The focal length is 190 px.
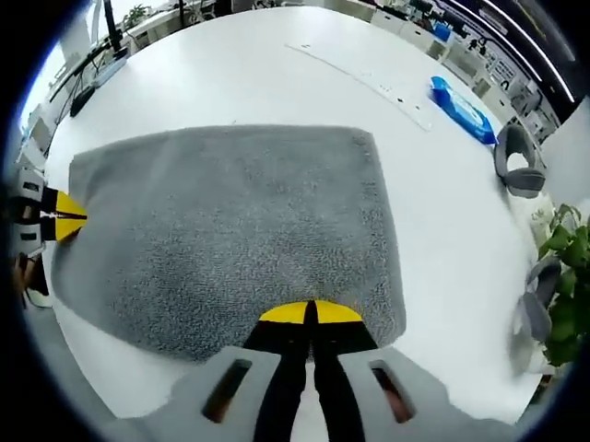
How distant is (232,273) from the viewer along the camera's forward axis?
0.116 m

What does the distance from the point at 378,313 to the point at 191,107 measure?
0.880 ft

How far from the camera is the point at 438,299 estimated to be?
0.134 metres

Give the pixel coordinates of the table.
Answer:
[230, 74]

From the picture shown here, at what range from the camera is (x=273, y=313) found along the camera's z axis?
88 mm

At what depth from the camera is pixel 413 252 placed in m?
0.146

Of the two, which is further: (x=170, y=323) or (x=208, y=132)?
(x=208, y=132)

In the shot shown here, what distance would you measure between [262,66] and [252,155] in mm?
172

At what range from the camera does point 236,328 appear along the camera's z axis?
10.3cm

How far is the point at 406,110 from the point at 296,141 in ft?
0.593

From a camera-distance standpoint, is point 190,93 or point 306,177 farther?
point 190,93

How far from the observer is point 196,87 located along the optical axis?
18.2cm

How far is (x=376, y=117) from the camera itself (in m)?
0.200

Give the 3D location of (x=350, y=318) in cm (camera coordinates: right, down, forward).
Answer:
(2.2, 5.1, 8.4)

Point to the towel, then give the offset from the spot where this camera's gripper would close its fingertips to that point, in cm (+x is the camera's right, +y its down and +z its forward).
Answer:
[230,221], offset (-6.2, -5.1, 0.0)

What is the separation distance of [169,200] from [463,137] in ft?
1.369

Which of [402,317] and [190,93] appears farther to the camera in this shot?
[190,93]

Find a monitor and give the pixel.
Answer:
[101, 46]

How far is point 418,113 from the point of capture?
22.6 cm

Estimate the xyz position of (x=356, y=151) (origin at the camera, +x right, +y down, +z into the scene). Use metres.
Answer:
(0.047, -0.058, 0.169)

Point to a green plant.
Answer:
(564, 304)
